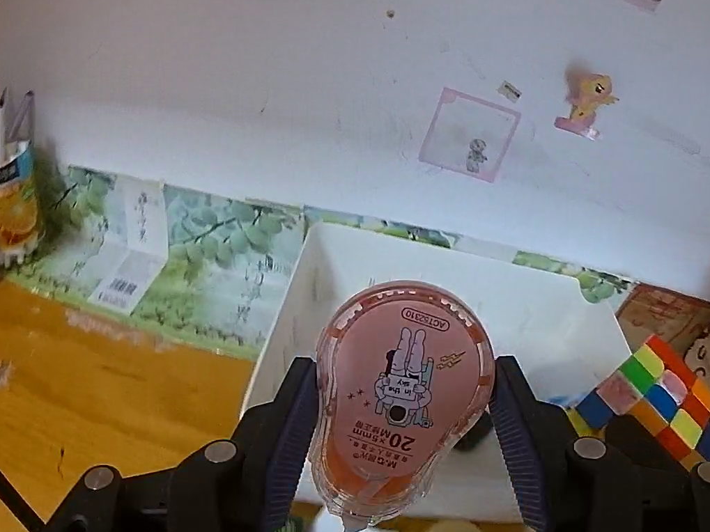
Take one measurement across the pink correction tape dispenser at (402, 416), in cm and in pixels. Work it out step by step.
Physical size ≈ 4.4 cm
Edge pixels: (316, 352), (449, 452)
Size in pixels = sqrt((449 - 316)^2 + (452 - 352)^2) = 166 px
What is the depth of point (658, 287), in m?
0.44
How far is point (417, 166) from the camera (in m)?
0.38
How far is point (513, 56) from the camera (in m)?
0.32
